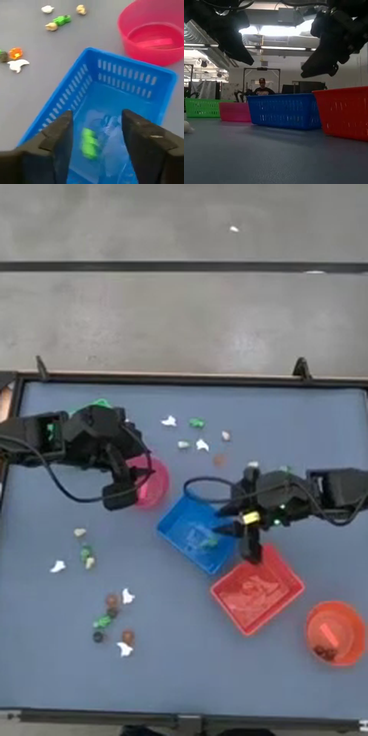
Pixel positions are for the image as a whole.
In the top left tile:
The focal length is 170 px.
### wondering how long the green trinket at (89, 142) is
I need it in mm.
36

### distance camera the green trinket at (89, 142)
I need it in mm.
197

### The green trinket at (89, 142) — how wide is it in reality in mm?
21

